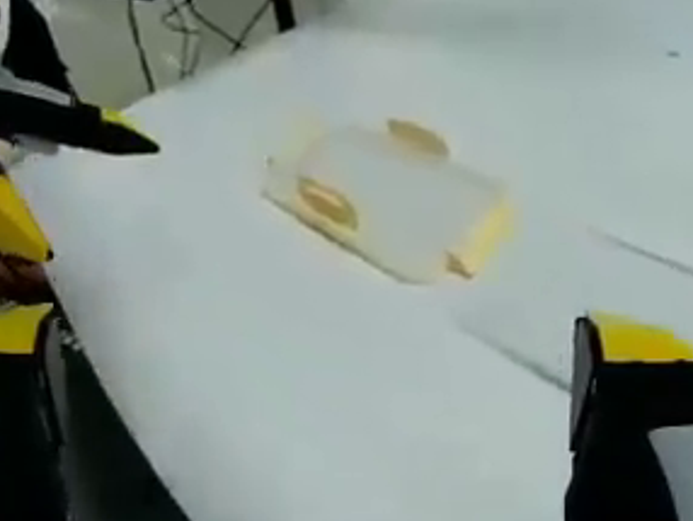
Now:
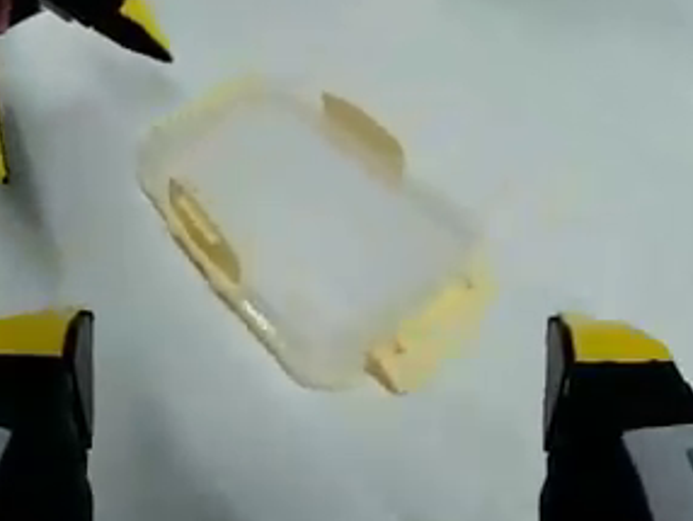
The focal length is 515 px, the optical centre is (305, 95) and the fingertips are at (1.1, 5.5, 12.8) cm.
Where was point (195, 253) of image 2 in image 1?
[317, 220]
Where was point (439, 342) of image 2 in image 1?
[492, 249]
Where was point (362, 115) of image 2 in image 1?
[419, 129]
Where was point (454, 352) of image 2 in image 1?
[503, 252]
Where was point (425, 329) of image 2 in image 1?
[480, 244]
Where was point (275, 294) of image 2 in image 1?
[377, 237]
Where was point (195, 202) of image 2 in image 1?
[322, 186]
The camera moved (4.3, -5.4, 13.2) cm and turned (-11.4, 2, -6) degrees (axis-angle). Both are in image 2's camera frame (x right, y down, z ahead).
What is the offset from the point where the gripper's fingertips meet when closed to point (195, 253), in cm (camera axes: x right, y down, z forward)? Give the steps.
Same point in image 1: (317, 220)
Lens distortion: small
Without the rotation = (317, 220) rotated by (11.4, -2, 6) degrees = (291, 115)
Parallax in y = 115 - 253 = -138 px
Pixels from centre = 115 - 95 = 20 px
Depth = (focal length * move down - pixels from centre * move ahead) / parallax = (515 * (-5.4) - 20 * 13.2) / (-138) = (-2781 - 264) / (-138) = -3045 / (-138) = 22.1 cm
Right of the camera ~ -5.0 cm
Down from the camera ~ 7.1 cm
From the fingertips = (right, down, depth) - fingertips = (-5.0, 7.1, 22.1) - (1.1, 5.5, 12.8) = (-6.1, 1.6, 9.3) cm
Would closing now pinch that exact spot? no
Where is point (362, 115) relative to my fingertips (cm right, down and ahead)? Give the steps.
Same point in image 1: (419, 129)
Lens distortion: small
Without the rotation = (419, 129) rotated by (11.4, -2, 6) degrees = (402, 37)
Parallax in y = 37 - 115 = -78 px
Pixels from centre = 37 - 95 = -58 px
Depth = (focal length * move down - pixels from centre * move ahead) / parallax = (515 * (-5.4) - (-58) * 13.2) / (-78) = (-2781 - (-765.6)) / (-78) = -2015.4 / (-78) = 25.8 cm
Right of the camera = (x - centre x) * depth / focal length = (362 - 305) * 25.8 / 515 = 2.9 cm
Down from the camera = (y - centre y) * depth / focal length = (115 - 95) * 25.8 / 515 = 1.0 cm
From the fingertips = (right, down, depth) - fingertips = (2.9, 1.0, 25.8) - (1.1, 5.5, 12.8) = (1.8, -4.5, 13.0) cm
Would closing now pinch that exact spot? no
